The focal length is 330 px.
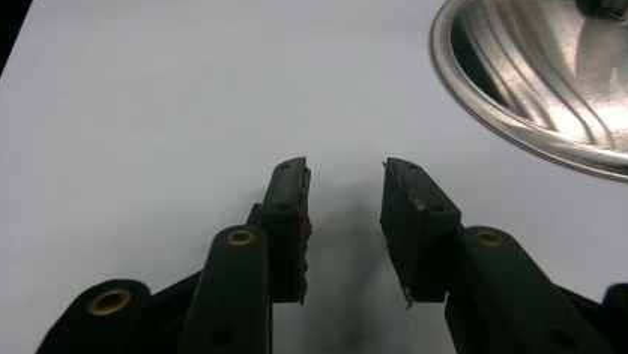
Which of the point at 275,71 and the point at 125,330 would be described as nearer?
the point at 125,330

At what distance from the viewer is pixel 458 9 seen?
0.17m

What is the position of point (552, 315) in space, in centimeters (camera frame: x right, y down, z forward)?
(3.3, 1.9, 4.4)

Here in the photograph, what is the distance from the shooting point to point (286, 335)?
99 millimetres

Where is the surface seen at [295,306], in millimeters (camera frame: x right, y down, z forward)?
(-6, 41, 104)

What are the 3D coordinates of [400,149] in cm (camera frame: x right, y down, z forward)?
(3.5, -1.1, 13.2)

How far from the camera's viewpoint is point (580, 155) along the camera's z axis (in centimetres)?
12.0

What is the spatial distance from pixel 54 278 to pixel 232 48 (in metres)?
0.13

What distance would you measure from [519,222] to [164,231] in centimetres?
12.7

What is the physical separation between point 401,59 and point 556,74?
0.221ft

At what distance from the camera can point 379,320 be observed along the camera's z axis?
99 mm

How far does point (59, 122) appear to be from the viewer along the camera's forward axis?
6.32 inches

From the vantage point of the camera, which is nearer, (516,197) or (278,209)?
(278,209)

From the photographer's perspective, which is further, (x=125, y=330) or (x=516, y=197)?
(x=516, y=197)

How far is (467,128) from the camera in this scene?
0.13 metres

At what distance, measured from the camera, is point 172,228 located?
0.404ft

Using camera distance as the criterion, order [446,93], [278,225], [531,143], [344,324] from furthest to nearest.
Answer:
[446,93] > [531,143] > [344,324] > [278,225]

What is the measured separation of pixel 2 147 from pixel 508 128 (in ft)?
0.74

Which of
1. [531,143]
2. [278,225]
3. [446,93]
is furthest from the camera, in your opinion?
[446,93]

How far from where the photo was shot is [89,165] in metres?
0.14

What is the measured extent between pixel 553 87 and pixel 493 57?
0.03 m

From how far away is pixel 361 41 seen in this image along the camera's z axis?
0.17 meters

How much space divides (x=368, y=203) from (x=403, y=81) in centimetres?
6.7
